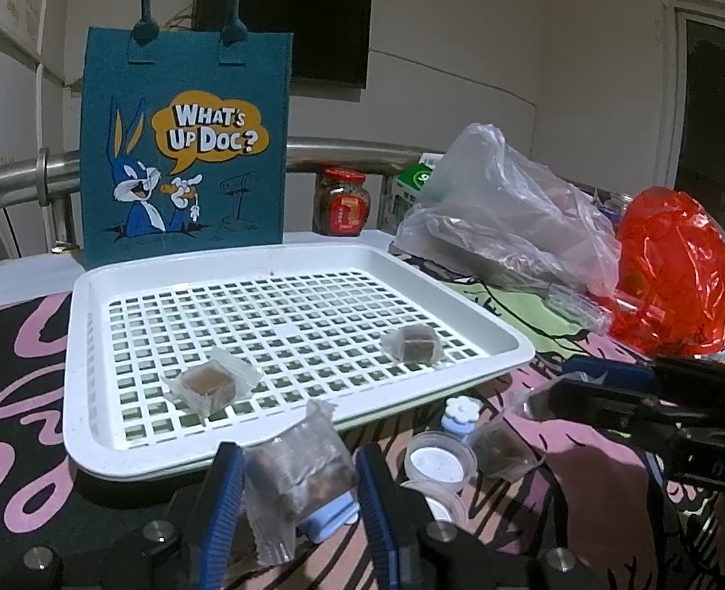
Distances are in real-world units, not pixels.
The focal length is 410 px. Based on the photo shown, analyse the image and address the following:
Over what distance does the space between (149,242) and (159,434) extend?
327mm

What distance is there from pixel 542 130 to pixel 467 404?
2782 mm

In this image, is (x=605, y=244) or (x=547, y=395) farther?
(x=605, y=244)

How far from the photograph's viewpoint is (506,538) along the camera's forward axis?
172 mm

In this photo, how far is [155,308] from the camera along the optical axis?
1.022 ft

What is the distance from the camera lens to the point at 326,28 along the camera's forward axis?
1.457m

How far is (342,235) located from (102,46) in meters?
0.438

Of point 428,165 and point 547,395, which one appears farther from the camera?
point 428,165

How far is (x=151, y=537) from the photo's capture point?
0.065 metres

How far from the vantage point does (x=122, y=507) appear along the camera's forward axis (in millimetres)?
149

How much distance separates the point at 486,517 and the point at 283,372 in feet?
0.505

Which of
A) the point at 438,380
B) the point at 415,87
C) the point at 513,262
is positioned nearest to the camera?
the point at 438,380

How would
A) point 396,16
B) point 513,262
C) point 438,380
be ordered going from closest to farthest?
point 438,380 → point 513,262 → point 396,16

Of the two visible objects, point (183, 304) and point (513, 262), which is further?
point (513, 262)

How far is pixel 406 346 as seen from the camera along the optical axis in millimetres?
288

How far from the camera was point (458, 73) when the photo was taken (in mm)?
2001

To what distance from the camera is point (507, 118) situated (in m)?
2.314

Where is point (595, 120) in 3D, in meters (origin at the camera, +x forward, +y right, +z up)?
(2.091, 1.482, 1.121)

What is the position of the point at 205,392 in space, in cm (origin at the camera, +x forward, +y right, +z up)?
(20.0, -8.3, -5.1)

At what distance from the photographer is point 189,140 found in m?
0.436

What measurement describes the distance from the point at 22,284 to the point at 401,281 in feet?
1.394

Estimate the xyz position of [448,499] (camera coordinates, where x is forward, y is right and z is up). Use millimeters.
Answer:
(191, 48, -104)

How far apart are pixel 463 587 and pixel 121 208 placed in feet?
1.602
